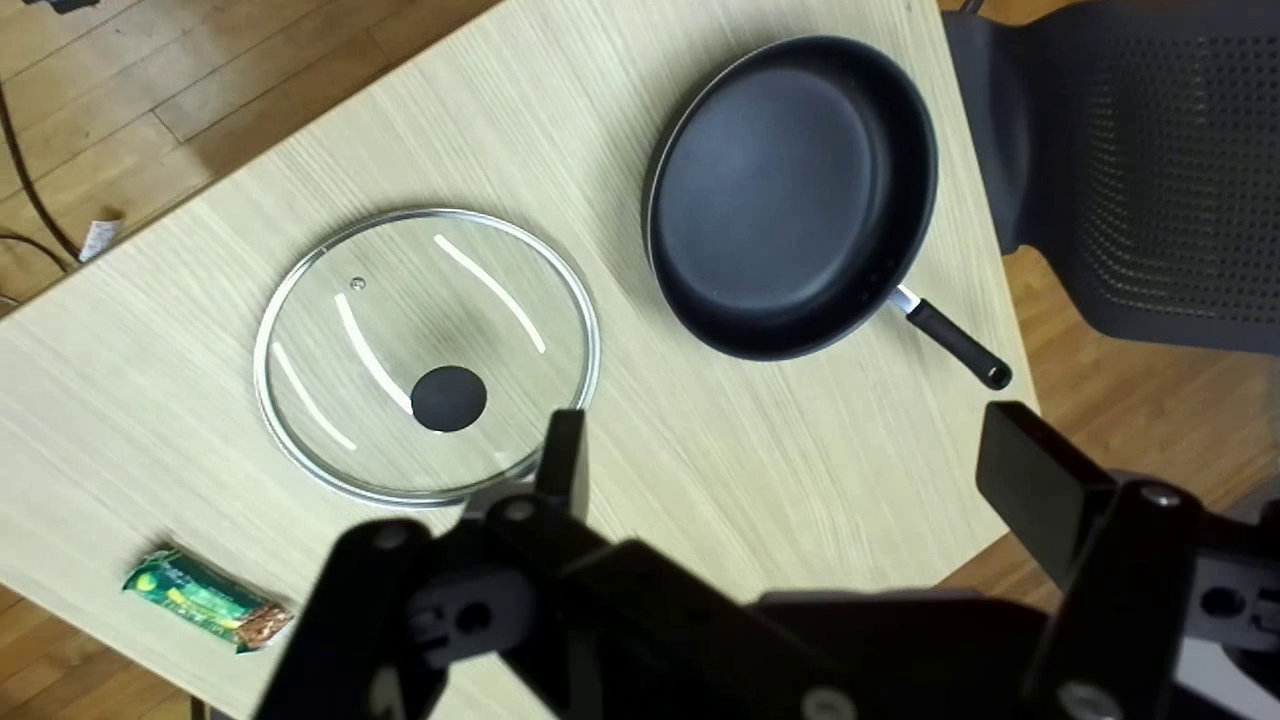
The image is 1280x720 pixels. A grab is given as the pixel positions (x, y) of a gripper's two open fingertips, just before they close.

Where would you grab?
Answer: [[394, 396], [492, 370]]

